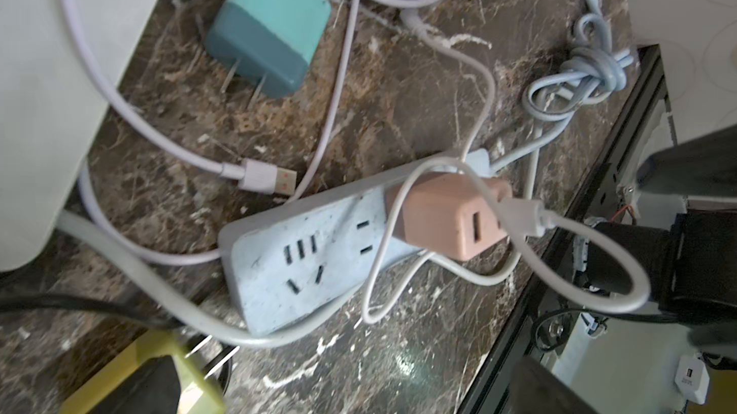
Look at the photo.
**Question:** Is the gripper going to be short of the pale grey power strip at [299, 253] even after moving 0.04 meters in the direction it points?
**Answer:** Yep

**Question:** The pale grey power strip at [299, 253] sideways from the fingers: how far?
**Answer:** Left by 0.02 meters

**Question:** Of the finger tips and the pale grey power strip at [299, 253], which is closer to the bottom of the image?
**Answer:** The finger tips

